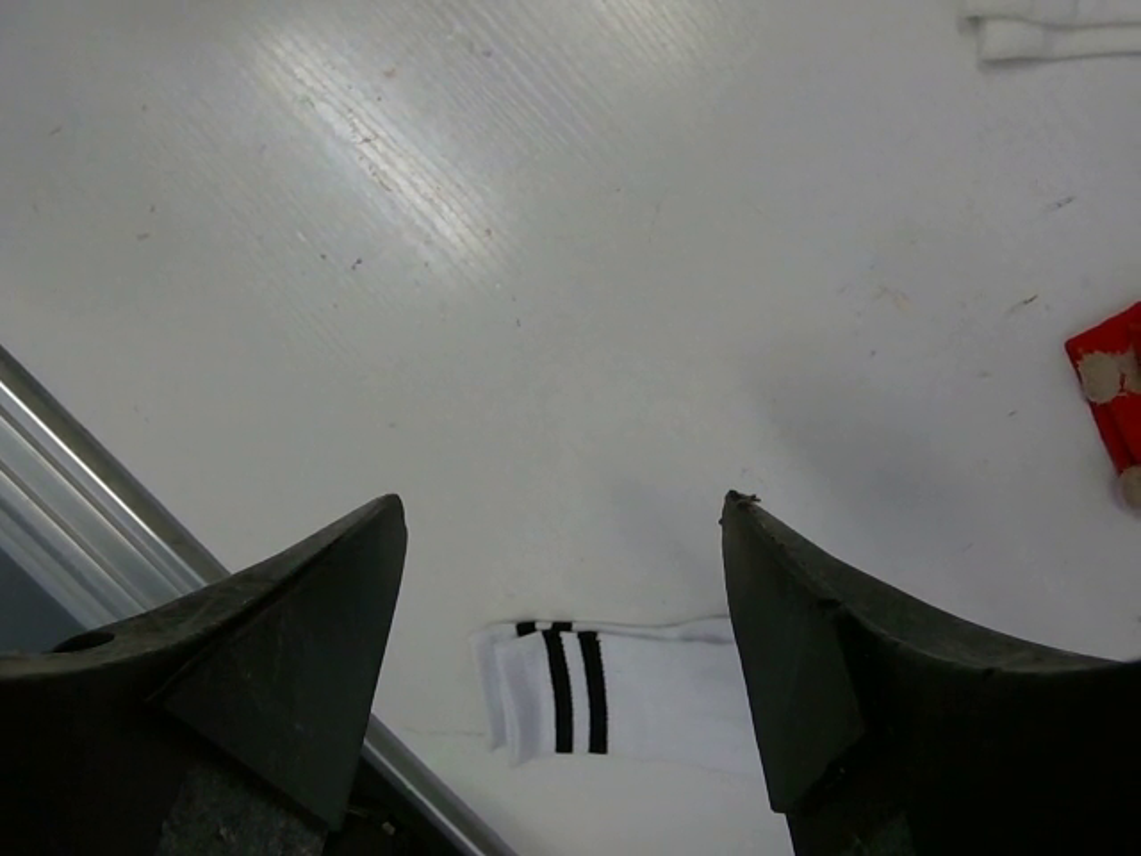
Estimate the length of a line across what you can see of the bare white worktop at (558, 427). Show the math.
Actual span ≈ 46.7 cm
Edges: (88, 427), (1093, 427)
Span in the image = 1093 - 88 = 1005 px
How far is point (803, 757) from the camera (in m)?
0.093
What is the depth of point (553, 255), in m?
0.290
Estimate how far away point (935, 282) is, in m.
0.264
